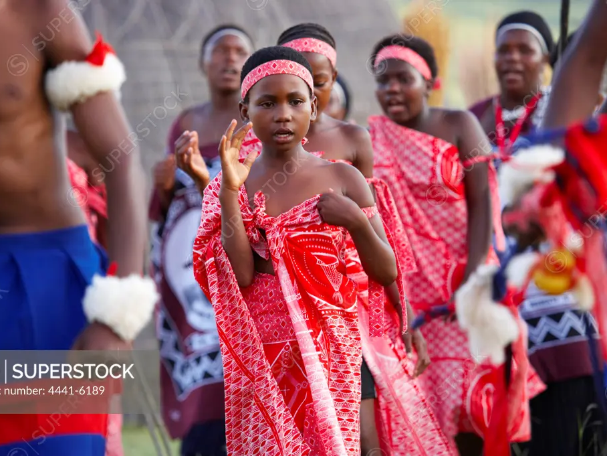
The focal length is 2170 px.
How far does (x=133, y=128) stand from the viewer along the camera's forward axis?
23.3 metres

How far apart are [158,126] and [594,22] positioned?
17.7 m

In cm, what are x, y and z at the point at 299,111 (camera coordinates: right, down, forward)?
(-1, -45, 847)

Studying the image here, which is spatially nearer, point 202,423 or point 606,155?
point 606,155

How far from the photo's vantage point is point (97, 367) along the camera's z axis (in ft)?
23.8

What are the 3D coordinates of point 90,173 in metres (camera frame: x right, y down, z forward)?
(-1.51, -0.38, 15.37)

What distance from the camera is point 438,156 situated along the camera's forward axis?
39.7ft

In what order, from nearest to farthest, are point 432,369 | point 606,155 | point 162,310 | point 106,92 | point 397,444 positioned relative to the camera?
point 606,155
point 106,92
point 397,444
point 432,369
point 162,310

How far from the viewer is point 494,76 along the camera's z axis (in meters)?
36.3

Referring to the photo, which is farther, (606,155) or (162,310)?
(162,310)

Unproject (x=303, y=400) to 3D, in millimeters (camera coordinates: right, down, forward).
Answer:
(1, 675, 8484)

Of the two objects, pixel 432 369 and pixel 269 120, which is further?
pixel 432 369

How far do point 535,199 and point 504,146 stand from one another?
759 centimetres

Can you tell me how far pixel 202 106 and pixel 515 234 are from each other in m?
8.18

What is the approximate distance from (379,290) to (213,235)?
85 cm

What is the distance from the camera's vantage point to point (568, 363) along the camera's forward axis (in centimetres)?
1329

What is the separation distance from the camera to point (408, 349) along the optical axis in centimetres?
1012

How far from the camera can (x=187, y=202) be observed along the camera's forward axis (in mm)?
14181

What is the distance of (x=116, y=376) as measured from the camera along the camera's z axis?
7.36 metres

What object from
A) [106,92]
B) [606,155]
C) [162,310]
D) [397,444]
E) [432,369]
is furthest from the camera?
[162,310]

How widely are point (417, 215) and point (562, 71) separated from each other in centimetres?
533

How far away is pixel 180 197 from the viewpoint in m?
14.2

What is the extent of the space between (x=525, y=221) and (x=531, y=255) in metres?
0.10
